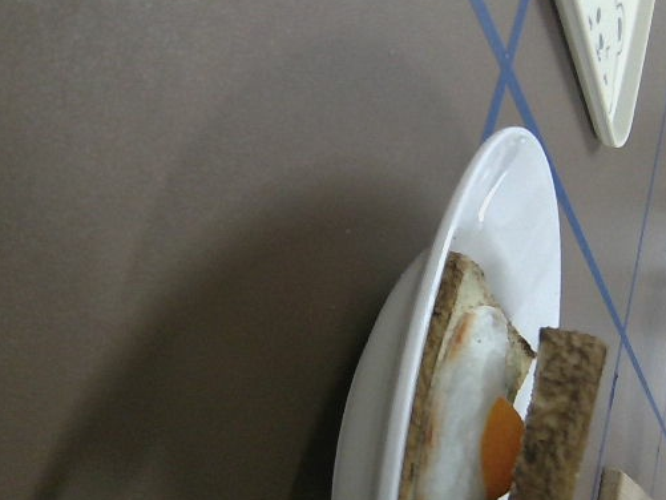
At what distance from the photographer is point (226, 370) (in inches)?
6.31

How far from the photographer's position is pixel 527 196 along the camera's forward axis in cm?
24.7

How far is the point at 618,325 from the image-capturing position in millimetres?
572

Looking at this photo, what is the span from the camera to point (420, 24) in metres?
0.229

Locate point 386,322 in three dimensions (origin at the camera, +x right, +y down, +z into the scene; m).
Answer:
(0.015, 0.020, 0.170)

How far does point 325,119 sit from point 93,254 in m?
0.086

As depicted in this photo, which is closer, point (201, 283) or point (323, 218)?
point (201, 283)

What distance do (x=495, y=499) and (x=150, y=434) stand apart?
9.1cm

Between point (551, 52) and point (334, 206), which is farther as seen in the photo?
point (551, 52)

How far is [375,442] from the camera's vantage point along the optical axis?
0.147 meters

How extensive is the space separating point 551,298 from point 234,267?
173 mm

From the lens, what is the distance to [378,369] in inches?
6.33

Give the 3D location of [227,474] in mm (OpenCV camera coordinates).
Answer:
(-28, 60, 163)

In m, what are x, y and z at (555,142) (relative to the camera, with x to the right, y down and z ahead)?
(0.131, -0.063, 0.372)

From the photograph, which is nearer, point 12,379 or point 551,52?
point 12,379

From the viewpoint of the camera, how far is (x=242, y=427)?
167mm

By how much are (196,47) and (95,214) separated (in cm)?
4.7

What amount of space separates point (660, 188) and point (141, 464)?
0.689 meters

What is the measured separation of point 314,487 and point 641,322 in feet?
1.899

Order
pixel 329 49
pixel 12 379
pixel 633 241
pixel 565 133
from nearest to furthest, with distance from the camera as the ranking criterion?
1. pixel 12 379
2. pixel 329 49
3. pixel 565 133
4. pixel 633 241

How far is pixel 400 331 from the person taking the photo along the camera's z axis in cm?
16.0

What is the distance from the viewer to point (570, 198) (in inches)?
16.18

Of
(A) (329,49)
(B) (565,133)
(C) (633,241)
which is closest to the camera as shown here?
(A) (329,49)
